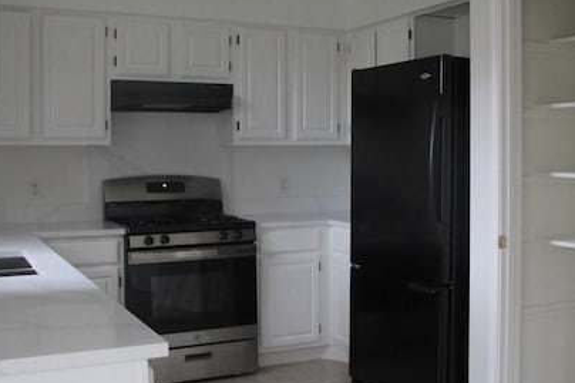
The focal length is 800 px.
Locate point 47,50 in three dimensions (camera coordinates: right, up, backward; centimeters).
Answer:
(-129, 76, -441)

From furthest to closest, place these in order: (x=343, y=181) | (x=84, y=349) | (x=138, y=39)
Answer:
(x=343, y=181) → (x=138, y=39) → (x=84, y=349)

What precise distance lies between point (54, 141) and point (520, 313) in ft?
8.59

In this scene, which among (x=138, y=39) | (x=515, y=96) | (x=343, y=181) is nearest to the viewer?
(x=515, y=96)

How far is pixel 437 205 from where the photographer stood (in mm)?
3584

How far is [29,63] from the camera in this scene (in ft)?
14.4

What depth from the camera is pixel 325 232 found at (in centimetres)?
485

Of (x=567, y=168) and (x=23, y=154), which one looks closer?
(x=567, y=168)

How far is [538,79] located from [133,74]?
225cm

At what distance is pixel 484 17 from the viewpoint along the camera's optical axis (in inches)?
136

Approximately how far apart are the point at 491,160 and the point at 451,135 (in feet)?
0.76

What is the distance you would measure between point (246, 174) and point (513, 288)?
7.31 ft

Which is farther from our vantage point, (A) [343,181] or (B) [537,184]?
(A) [343,181]

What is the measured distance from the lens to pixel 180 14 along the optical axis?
15.4 ft

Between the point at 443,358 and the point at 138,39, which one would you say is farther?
the point at 138,39

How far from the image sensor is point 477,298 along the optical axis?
11.6 ft

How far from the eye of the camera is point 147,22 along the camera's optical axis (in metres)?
4.61

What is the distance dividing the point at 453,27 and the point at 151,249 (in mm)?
2145

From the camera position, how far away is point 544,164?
11.8 feet

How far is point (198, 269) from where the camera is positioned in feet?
14.6

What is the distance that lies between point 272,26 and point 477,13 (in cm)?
173

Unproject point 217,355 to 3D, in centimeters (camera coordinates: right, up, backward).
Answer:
(-39, -92, -453)

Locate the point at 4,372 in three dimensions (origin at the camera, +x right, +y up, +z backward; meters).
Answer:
(-0.59, -0.38, -1.70)
